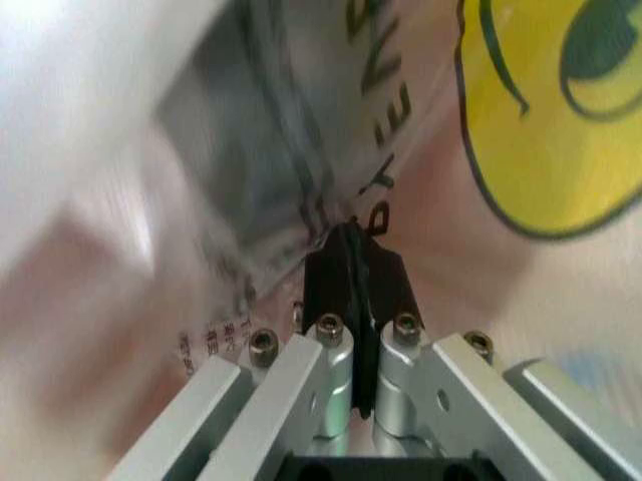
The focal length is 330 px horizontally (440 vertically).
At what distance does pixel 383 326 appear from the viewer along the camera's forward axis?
0.307 ft

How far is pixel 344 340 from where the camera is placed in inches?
3.50

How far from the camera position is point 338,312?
0.324ft

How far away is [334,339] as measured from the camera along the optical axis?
8.7 centimetres

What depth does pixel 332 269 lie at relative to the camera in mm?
114
